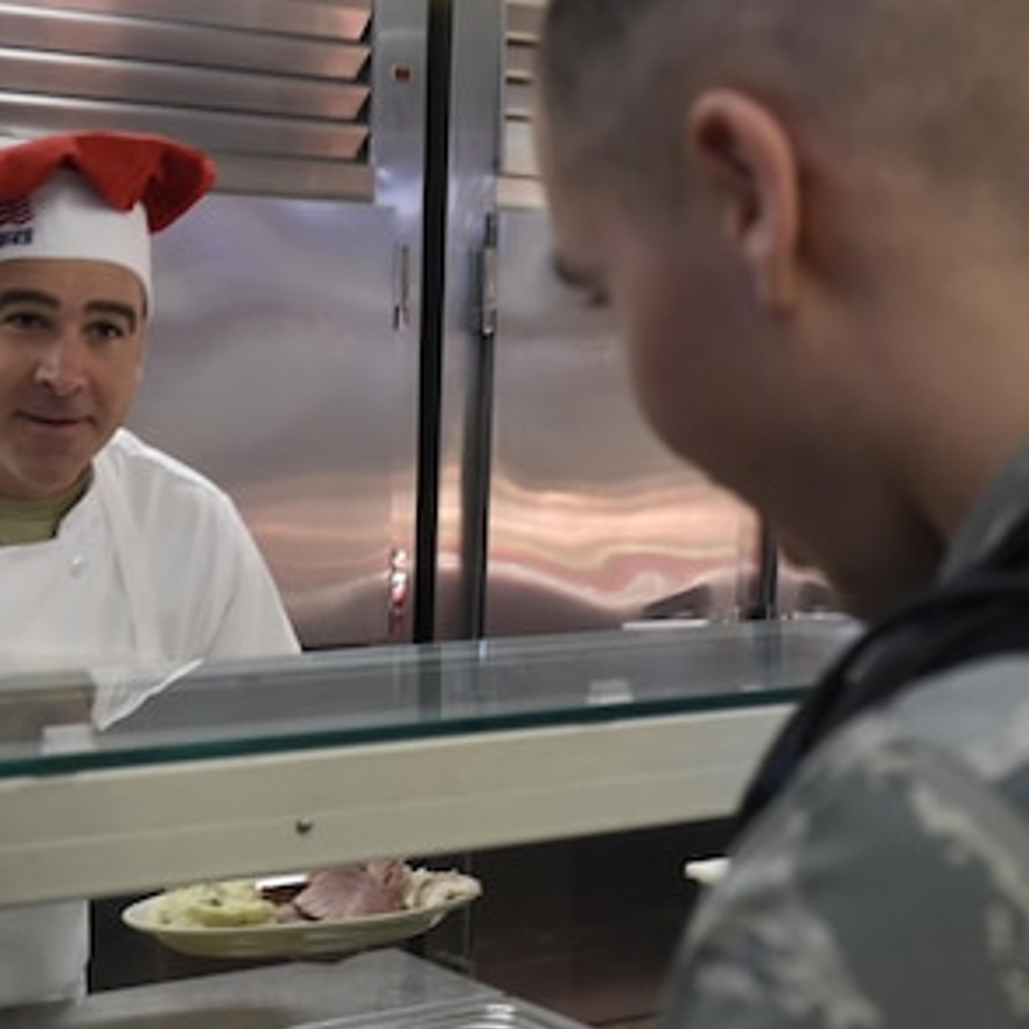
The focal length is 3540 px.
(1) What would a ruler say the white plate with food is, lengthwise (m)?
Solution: ~0.28 m.
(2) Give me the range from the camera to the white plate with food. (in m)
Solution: ~2.89 m.
